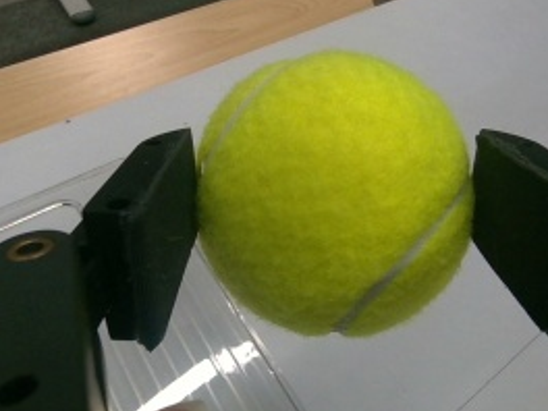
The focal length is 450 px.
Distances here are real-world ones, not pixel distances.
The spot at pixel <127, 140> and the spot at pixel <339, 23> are 218mm apart.
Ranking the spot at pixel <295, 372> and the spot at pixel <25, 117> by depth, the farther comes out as the spot at pixel <25, 117>.
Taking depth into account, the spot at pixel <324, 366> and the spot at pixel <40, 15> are 1540mm apart.
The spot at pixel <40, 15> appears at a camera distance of 1418mm.
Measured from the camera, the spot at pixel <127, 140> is 323mm away.
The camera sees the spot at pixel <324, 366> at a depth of 245mm.
